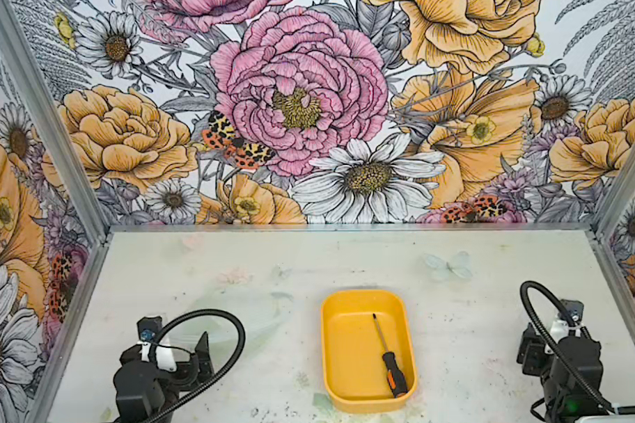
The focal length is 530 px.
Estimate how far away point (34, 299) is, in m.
1.01
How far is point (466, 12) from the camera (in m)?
0.91
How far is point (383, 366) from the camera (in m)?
0.99
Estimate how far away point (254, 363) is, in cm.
102.2
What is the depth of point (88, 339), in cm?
105.7
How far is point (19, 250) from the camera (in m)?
0.97
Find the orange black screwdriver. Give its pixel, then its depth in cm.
(398, 387), 94.5 cm
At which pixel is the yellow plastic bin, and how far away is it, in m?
(354, 373), 0.984 m
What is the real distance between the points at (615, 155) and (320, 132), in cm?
63.6
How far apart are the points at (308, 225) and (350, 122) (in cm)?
30.5
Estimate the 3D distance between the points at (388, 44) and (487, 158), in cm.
33.7
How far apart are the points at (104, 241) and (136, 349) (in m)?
0.49
